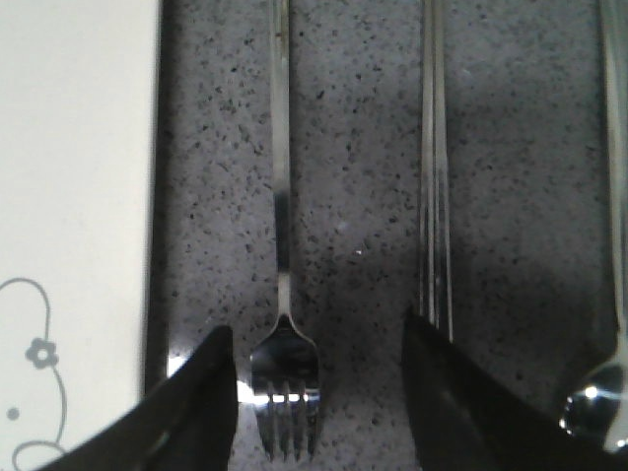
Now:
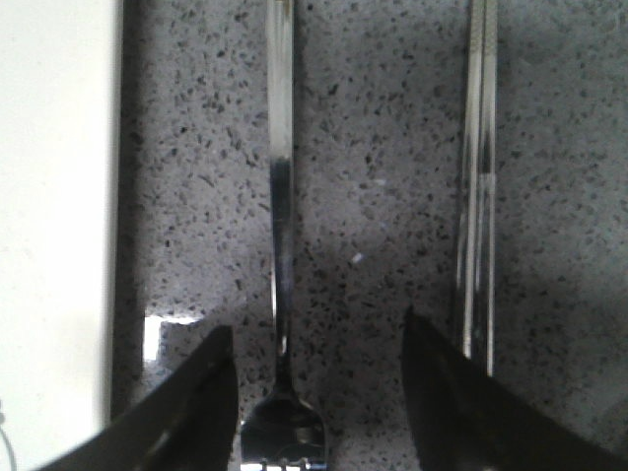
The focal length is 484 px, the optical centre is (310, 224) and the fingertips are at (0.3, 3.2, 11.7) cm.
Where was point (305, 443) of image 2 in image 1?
[303, 374]
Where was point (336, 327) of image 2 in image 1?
[327, 281]
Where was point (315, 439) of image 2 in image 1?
[312, 368]
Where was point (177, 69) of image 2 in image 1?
[200, 81]
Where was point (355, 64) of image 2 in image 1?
[336, 75]
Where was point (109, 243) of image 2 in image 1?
[147, 222]
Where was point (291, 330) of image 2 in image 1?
[290, 283]
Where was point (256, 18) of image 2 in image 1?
[260, 42]
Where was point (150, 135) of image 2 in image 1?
[179, 132]
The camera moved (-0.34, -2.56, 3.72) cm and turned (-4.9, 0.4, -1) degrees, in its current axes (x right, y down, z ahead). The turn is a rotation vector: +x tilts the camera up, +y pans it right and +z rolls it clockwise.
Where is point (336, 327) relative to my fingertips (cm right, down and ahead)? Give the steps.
Match in image 1: (327, 281)
Lens distortion: small
Without the rotation = (327, 281) rotated by (4.9, -0.4, 1) degrees = (323, 240)
Parallax in y = 240 - 327 = -87 px
Pixels from centre = 240 - 224 = 16 px
Depth = (focal length * move down - pixels from centre * move ahead) / parallax = (484 * (-2.56) - 16 * 3.72) / (-87) = (-1239.04 - 59.52) / (-87) = -1298.56 / (-87) = 14.9 cm
Right of the camera = (x - centre x) * depth / focal length = (336 - 310) * 14.9 / 484 = 0.8 cm
Down from the camera = (y - centre y) * depth / focal length = (327 - 224) * 14.9 / 484 = 3.2 cm
From the fingertips = (right, down, depth) - fingertips = (0.8, 3.2, 14.9) - (0.3, 3.2, 11.7) = (0.5, 0.0, 3.2) cm
Is that point where the fingertips would close? no
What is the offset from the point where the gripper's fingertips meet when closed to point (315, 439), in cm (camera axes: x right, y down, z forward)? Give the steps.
Match in image 1: (312, 368)
Lens distortion: small
Without the rotation = (312, 368) rotated by (4.9, -0.4, 1) degrees = (307, 324)
Parallax in y = 324 - 439 = -115 px
Pixels from centre = 324 - 224 = 100 px
Depth = (focal length * move down - pixels from centre * move ahead) / parallax = (484 * (-2.56) - 100 * 3.72) / (-115) = (-1239.04 - 372) / (-115) = -1611.04 / (-115) = 14.0 cm
Right of the camera = (x - centre x) * depth / focal length = (315 - 310) * 14.0 / 484 = 0.1 cm
Down from the camera = (y - centre y) * depth / focal length = (439 - 224) * 14.0 / 484 = 6.2 cm
From the fingertips = (right, down, depth) - fingertips = (0.1, 6.2, 14.0) - (0.3, 3.2, 11.7) = (-0.2, 3.0, 2.3) cm
Is that point where the fingertips would close? no
